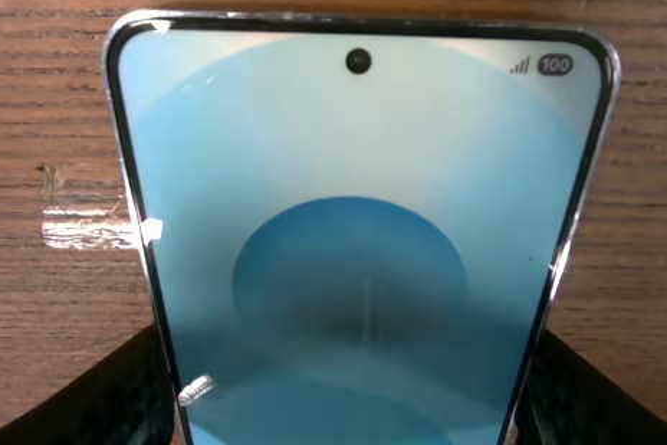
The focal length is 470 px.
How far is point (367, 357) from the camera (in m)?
0.085
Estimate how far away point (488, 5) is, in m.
0.067
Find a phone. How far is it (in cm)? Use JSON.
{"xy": [360, 151], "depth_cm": 6.8}
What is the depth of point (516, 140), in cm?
6.7
